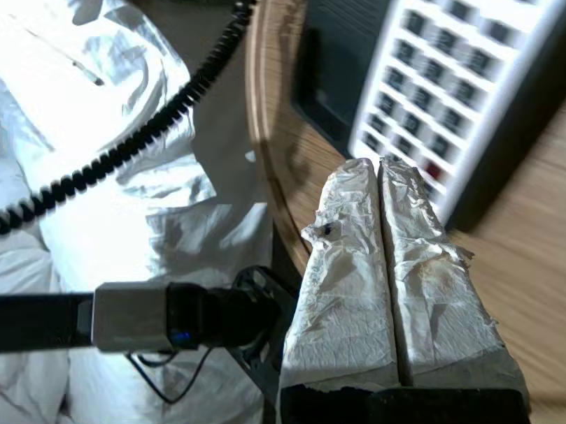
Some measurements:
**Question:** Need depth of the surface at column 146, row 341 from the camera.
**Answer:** 55.6 centimetres

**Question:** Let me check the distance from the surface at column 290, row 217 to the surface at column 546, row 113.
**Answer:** 23.2 centimetres

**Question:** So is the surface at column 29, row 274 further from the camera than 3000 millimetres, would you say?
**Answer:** No

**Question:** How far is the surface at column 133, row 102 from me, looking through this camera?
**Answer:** 64.0 centimetres

